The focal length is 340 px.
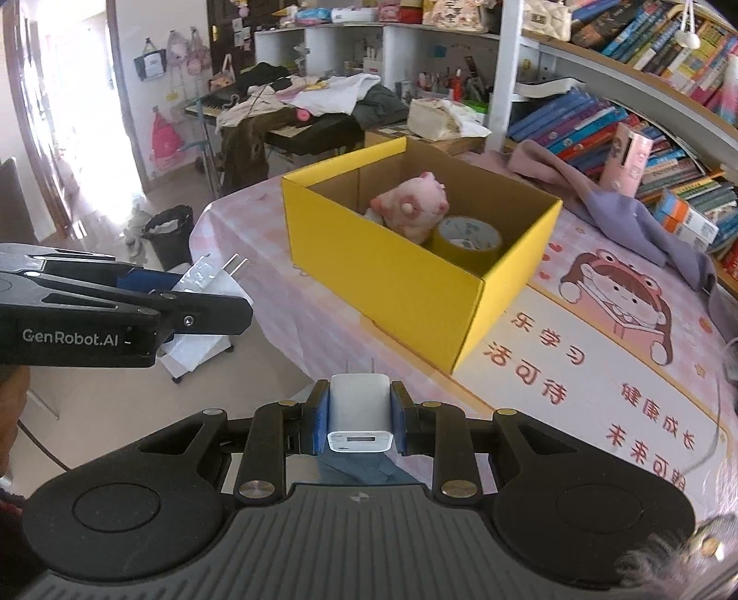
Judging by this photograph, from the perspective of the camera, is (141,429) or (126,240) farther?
(126,240)

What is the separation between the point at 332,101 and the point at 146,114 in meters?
2.016

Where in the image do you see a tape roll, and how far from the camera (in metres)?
(468,233), 0.418 metres

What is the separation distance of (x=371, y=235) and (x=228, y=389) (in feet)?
3.239

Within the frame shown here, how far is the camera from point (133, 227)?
1849 mm

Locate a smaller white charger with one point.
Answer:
(360,410)

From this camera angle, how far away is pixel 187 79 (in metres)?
1.881

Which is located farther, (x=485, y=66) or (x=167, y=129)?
(x=167, y=129)

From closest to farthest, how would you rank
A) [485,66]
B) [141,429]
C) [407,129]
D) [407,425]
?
[407,425] < [407,129] < [485,66] < [141,429]

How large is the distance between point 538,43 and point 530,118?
20.3cm

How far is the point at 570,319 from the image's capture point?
0.364 metres

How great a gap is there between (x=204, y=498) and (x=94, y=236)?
2.639 meters

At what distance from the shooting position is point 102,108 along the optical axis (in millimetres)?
1816

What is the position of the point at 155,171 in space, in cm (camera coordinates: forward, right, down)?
(216.9, -154.9, -105.0)

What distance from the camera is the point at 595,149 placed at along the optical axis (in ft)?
1.842

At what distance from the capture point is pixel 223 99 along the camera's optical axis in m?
1.080

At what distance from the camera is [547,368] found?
31.5 centimetres

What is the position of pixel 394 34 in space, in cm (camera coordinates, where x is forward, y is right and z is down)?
(76.9, 10.8, -80.0)

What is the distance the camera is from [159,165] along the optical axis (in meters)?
2.149
